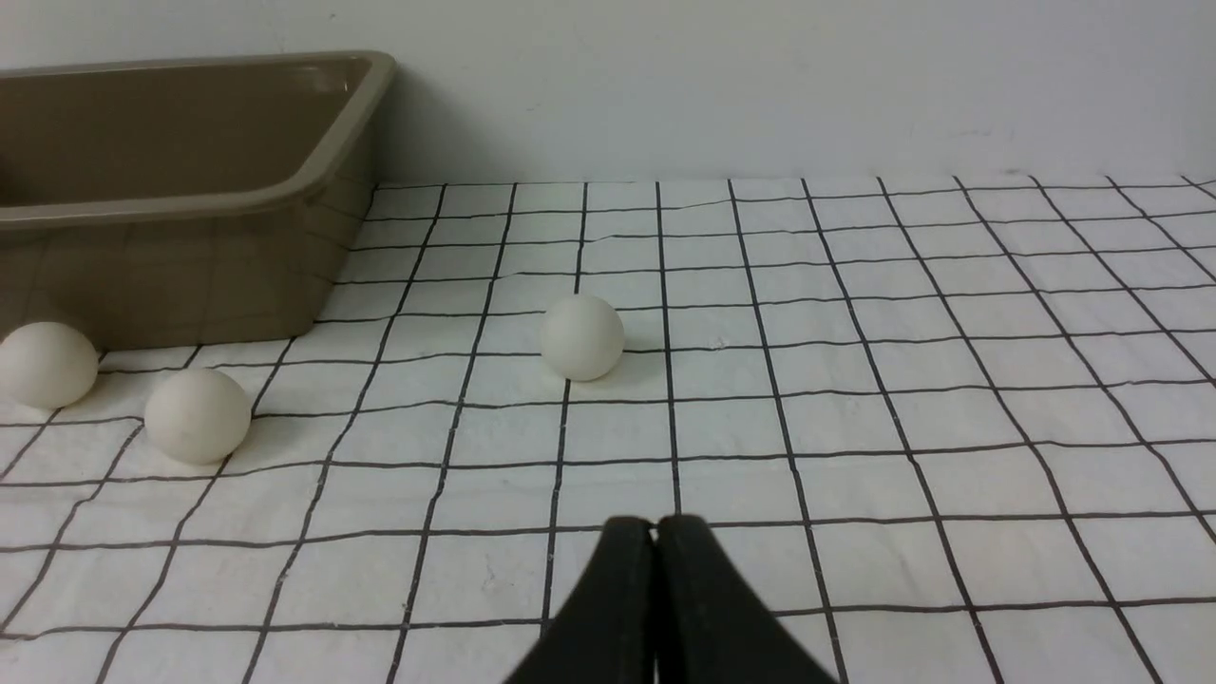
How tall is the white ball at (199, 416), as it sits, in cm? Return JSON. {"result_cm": 4}
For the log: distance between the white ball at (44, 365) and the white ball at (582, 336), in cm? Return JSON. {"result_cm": 24}
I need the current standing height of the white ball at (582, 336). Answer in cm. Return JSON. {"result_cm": 4}
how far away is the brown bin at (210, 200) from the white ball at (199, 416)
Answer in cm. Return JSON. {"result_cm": 9}
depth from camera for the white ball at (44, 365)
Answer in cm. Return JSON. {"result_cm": 39}
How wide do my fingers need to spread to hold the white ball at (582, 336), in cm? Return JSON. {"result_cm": 4}
